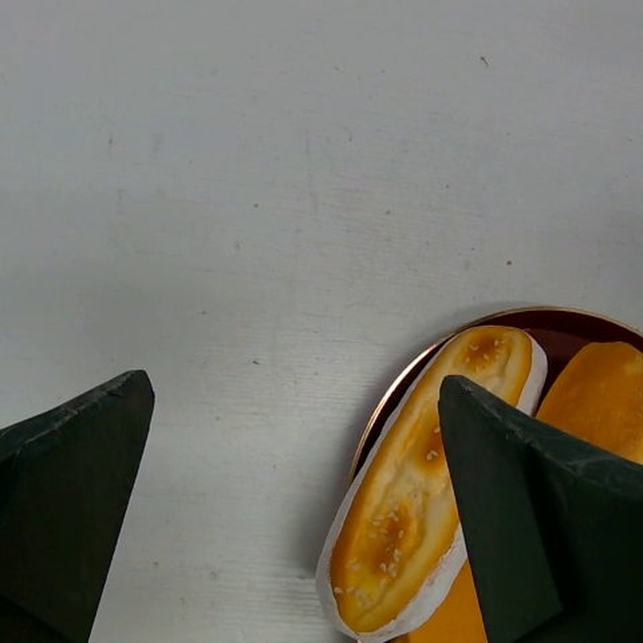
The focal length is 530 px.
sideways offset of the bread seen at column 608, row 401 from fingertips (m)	right by 0.169
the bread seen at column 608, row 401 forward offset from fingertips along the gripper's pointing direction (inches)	2.8
